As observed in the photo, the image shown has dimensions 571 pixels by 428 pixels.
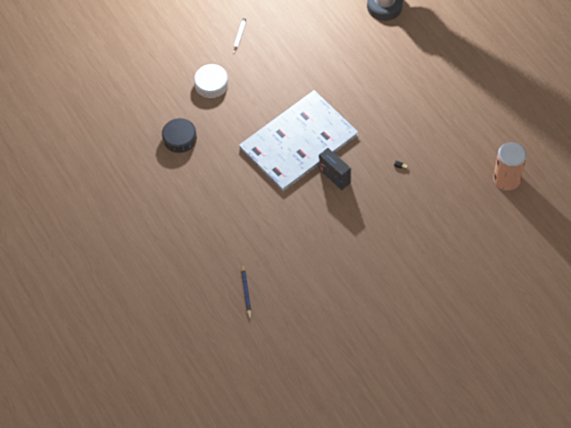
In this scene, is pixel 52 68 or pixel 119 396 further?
pixel 52 68

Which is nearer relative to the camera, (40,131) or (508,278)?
(508,278)

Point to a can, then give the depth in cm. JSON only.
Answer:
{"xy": [509, 166], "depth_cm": 313.0}

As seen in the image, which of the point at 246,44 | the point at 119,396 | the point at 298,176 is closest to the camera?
the point at 119,396

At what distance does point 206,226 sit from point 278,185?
0.20 m

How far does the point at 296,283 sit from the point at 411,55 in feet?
2.33

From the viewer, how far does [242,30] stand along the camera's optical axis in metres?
3.49

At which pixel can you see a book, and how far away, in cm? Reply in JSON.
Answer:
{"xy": [298, 140], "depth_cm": 330.5}

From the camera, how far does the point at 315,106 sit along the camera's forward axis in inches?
131.97

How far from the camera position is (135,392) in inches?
118.49

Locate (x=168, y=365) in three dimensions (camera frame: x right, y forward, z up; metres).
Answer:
(-0.266, 3.040, -0.343)

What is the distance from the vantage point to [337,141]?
3.30 metres

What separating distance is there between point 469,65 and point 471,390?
2.913ft

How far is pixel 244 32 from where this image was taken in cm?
349.2

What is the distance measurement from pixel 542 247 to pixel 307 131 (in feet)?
2.10

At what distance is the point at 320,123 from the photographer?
3.33 meters

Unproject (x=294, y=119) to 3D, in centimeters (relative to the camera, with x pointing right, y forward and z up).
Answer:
(2.3, 333.6, 23.7)

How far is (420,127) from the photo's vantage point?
131.07 inches

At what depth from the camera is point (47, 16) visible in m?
3.54
